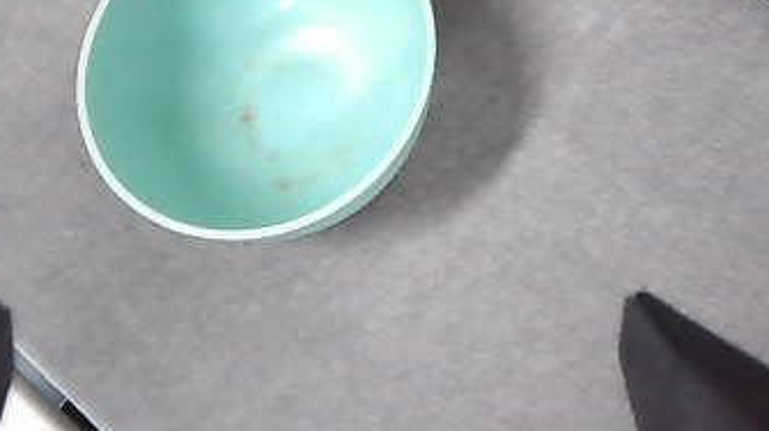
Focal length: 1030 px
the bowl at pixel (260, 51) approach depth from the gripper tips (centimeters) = 26
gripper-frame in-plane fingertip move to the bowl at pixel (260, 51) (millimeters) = 22 to the left, then 58 down
